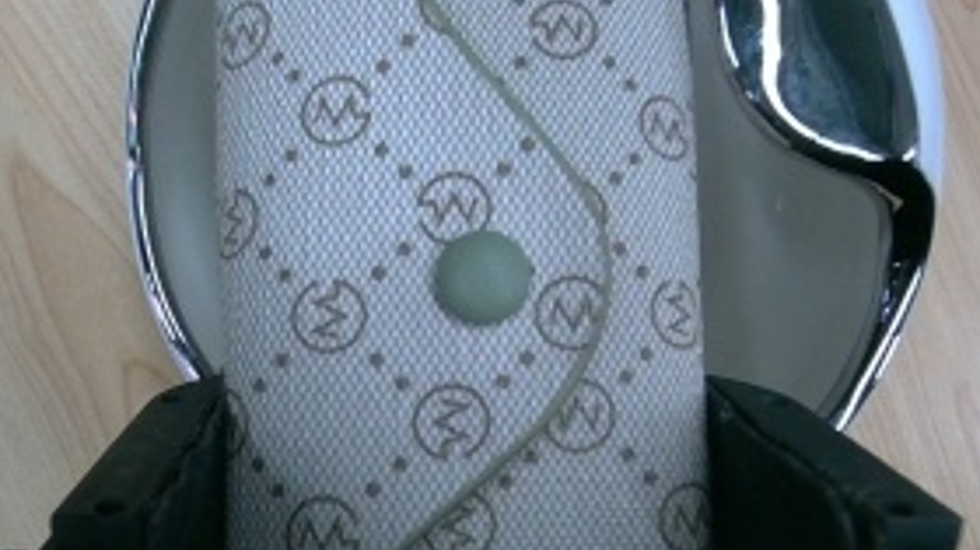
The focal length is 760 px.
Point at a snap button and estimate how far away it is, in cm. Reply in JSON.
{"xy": [484, 282], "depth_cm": 8.4}
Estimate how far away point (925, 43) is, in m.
0.098
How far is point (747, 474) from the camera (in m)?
0.082
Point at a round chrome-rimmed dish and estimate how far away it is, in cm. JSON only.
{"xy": [155, 289], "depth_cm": 12.7}
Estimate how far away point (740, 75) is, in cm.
9.6
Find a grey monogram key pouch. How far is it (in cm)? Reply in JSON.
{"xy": [456, 222], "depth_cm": 8.5}
